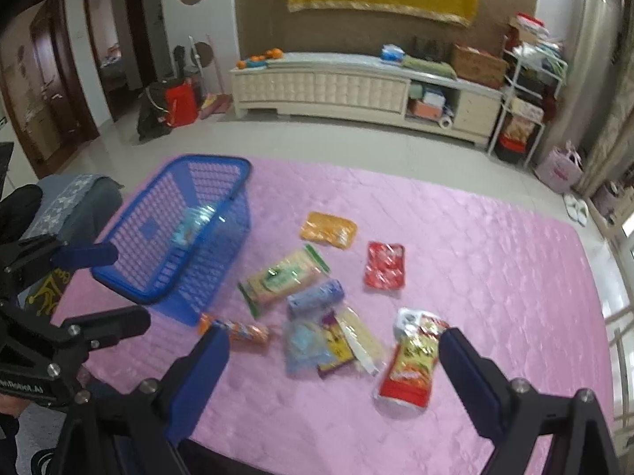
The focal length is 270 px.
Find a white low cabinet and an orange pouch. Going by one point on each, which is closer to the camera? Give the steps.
White low cabinet: pixel (341, 86), depth ≈ 136.8 cm
Orange pouch: pixel (328, 229), depth ≈ 45.2 cm
Comparison: 45.2 < 136.8
Closer: orange pouch
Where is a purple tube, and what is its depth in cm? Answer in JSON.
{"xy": [317, 298], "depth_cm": 36.0}
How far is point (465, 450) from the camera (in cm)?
24.7
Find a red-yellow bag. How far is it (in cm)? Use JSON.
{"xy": [414, 364], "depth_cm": 30.7}
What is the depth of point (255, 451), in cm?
25.0
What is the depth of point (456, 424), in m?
0.270
